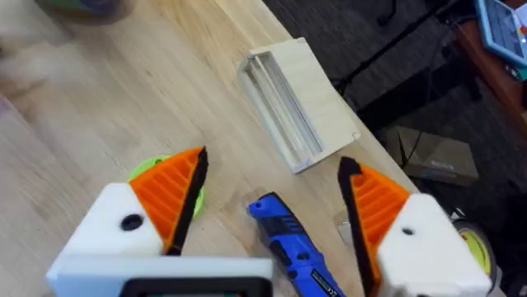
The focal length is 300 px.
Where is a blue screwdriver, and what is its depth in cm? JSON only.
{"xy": [293, 247], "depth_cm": 36.9}
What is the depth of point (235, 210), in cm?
39.4
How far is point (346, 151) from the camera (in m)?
0.511
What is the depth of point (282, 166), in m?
0.448
